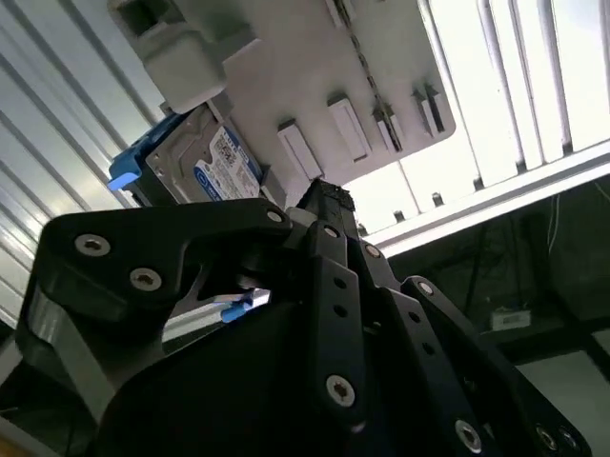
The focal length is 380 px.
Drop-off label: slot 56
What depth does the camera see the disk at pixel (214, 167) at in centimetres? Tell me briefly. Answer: Close to 25.3 cm.
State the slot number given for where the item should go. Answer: Slot 56
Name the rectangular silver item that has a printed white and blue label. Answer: A hard drive
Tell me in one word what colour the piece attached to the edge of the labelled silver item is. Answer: Blue
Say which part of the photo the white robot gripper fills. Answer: The gripper is black, not white; it fills the bottom.
